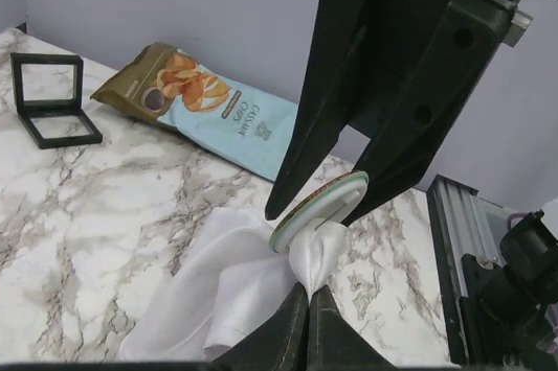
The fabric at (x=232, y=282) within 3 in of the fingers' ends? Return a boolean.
True
